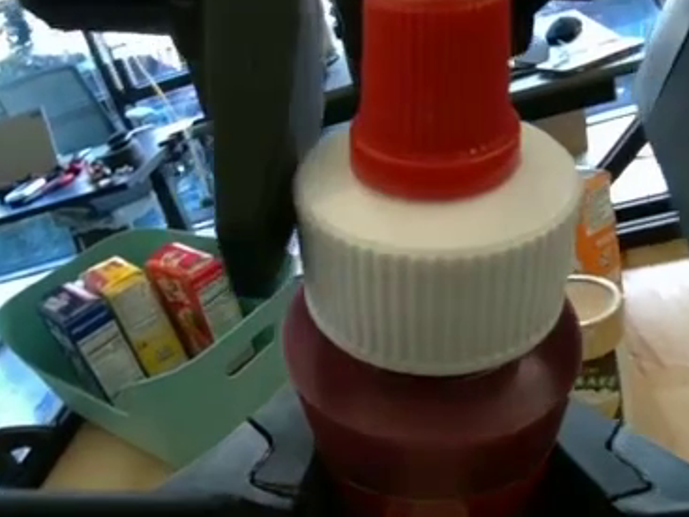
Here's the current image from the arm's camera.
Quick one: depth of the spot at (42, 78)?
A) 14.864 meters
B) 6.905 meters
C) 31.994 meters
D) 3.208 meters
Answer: D
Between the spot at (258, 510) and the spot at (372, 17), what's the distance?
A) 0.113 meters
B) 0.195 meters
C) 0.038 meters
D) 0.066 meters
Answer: C
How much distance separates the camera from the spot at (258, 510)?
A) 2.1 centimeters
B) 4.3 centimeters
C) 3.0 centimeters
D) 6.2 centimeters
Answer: B
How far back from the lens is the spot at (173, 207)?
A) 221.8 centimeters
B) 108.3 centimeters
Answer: A
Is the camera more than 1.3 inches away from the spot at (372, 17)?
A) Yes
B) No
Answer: A
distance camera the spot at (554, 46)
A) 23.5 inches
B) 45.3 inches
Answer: B
